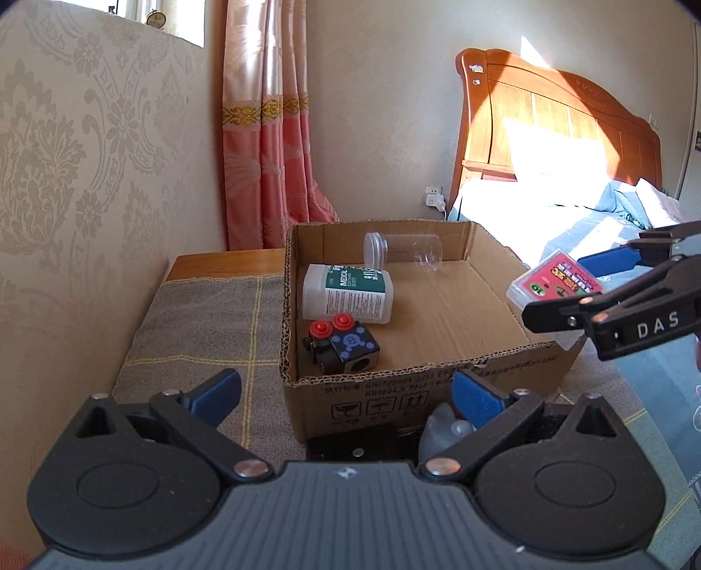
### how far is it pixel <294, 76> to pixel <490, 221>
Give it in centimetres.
85.0

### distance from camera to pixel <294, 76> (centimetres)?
79.4

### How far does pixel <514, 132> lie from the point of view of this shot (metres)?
1.178

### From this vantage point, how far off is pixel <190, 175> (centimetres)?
55.1

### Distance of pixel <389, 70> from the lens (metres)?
1.145

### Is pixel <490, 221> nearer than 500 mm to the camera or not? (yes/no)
No.

